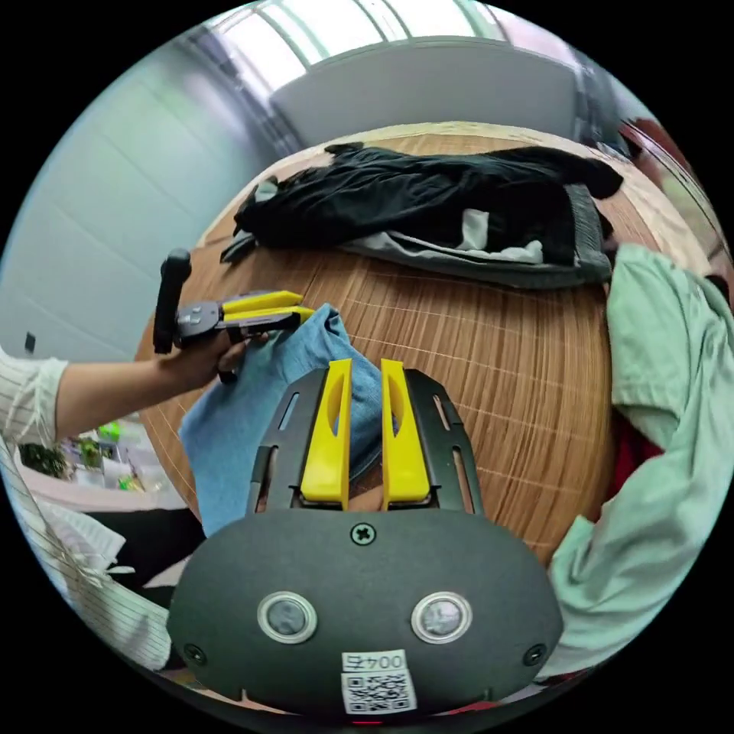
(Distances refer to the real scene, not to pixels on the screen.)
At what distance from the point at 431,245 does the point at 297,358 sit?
0.267 m

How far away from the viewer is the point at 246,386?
1.015 feet

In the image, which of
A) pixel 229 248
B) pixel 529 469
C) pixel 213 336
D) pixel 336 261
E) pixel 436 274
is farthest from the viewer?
pixel 229 248

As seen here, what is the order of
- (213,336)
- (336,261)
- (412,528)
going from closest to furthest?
(412,528) < (213,336) < (336,261)

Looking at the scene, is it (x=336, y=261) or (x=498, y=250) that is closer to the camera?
(x=498, y=250)

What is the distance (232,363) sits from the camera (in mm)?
290

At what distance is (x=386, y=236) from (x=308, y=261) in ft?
0.676

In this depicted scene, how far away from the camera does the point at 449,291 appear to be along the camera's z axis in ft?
1.000

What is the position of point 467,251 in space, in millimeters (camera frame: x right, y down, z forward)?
(145, -175, 263)

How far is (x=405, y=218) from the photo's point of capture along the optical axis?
303 millimetres

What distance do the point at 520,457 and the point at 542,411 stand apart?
0.212ft

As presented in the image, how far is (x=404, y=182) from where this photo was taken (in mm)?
323

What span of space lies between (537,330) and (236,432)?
0.466 meters

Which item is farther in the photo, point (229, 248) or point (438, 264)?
point (229, 248)

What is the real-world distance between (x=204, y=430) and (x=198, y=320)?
18.7cm

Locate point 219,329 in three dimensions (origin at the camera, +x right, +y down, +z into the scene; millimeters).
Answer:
(-205, -58, 248)

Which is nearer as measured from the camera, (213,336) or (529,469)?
(529,469)

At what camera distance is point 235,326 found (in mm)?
255

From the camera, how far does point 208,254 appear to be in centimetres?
70.1

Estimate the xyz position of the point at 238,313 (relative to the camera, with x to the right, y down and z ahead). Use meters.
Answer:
(-0.193, -0.086, 0.276)

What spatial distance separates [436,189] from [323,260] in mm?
271

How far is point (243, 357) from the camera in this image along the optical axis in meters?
0.331

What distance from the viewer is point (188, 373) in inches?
9.81
